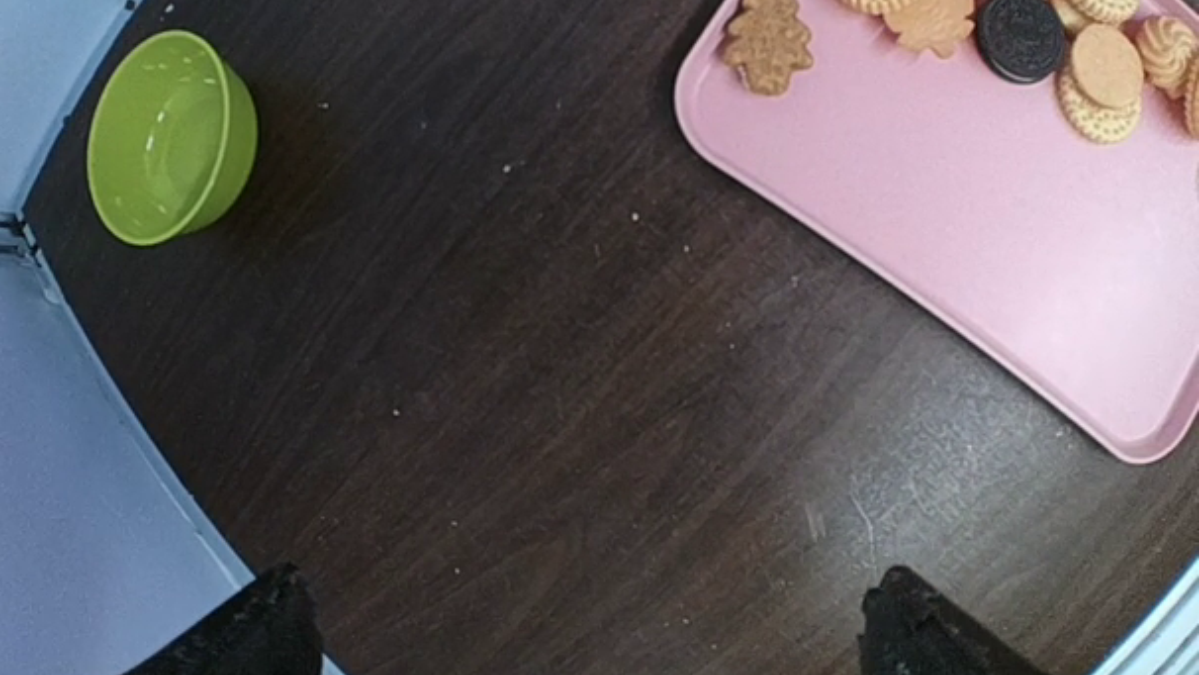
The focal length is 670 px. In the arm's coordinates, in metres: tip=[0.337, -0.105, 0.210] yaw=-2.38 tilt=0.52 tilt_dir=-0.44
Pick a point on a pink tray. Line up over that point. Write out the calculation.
Pink tray: pixel (1047, 240)
Where the gripper would land: (682, 413)
Gap right in the image ≈ 0.173 m
Gap up in the image ≈ 0.076 m
Image right, in the arm's axes = (cos(yaw), sin(yaw)) = (cos(-2.38), sin(-2.38)) = (-0.724, -0.690)
Image up, in the arm's axes = (-sin(yaw), cos(yaw)) = (0.690, -0.724)
Move = gap right × image right + gap up × image up = 0.173 × (-0.724, -0.690) + 0.076 × (0.690, -0.724) = (-0.073, -0.174) m
Target = tip + move = (0.337, -0.105) + (-0.073, -0.174) = (0.264, -0.279) m
Distance to move = √((-0.073)² + (-0.174)²) = 0.189 m
Lined up to begin with (within 0.02 m)? 0.189 ≥ 0.02, so no
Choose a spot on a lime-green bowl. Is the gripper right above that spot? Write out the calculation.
Lime-green bowl: pixel (173, 145)
Where the gripper would land: (682, 413)
Gap right in the image ≈ -0.284 m
Gap up in the image ≈ 0.138 m
Image right, in the arm's axes = (cos(yaw), sin(yaw)) = (cos(-2.38), sin(-2.38)) = (-0.724, -0.690)
Image up, in the arm's axes = (-sin(yaw), cos(yaw)) = (0.690, -0.724)
Move = gap right × image right + gap up × image up = -0.284 × (-0.724, -0.690) + 0.138 × (0.690, -0.724) = (0.301, 0.096) m
Target = tip + move = (0.337, -0.105) + (0.301, 0.096) = (0.638, -0.009) m
Distance to move = √(0.301² + 0.096²) = 0.316 m
Lined up (within 0.02 m)? 0.316 ≥ 0.02, so no
